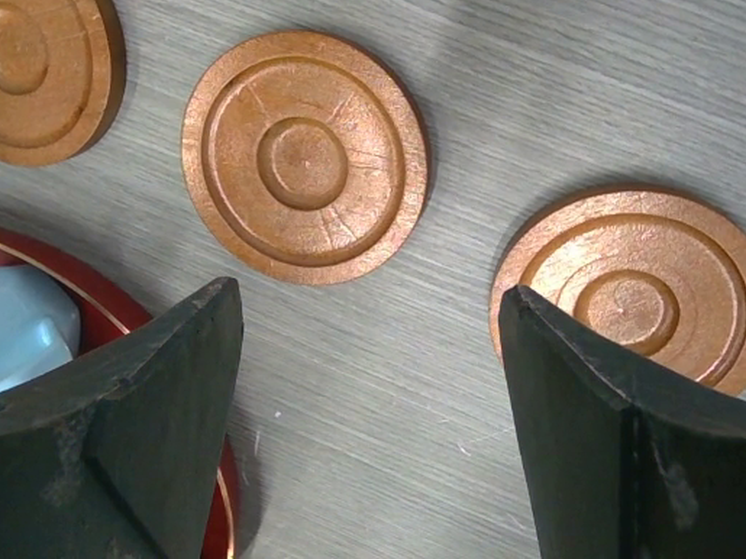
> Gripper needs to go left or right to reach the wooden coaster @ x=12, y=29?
left
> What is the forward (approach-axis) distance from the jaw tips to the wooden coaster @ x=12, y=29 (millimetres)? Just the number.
162
